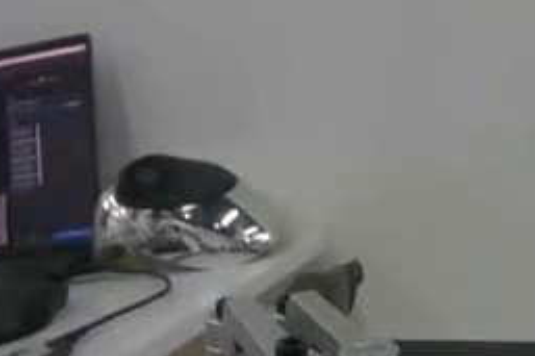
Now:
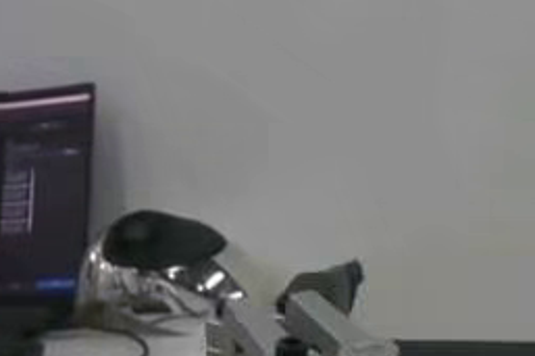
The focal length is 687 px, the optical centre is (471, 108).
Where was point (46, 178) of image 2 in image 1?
[51, 131]
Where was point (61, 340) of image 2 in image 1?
[83, 283]
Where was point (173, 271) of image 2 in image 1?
[188, 210]
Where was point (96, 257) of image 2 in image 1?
[110, 203]
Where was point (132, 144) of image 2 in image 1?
[133, 92]
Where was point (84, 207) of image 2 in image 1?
[92, 156]
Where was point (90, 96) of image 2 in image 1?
[86, 47]
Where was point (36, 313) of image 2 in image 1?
[56, 261]
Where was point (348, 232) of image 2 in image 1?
[357, 161]
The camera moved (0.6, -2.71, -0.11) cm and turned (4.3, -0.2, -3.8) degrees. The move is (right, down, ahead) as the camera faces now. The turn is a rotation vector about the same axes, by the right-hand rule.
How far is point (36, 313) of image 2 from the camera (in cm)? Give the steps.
Match in image 1: (56, 261)
Lens distortion: too large to triangulate
Depth ≈ 70.5 cm
